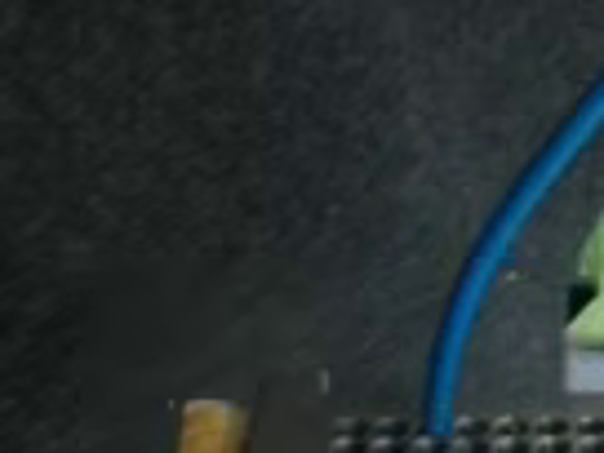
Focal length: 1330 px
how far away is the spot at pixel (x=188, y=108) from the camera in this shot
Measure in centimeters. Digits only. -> 40.6
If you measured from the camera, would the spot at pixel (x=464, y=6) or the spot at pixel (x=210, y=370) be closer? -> spot at pixel (x=210, y=370)
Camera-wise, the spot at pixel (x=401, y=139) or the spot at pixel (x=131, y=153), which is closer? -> spot at pixel (x=131, y=153)
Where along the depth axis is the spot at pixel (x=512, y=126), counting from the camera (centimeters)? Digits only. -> 53.0
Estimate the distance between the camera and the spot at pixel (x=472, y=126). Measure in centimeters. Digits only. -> 50.5
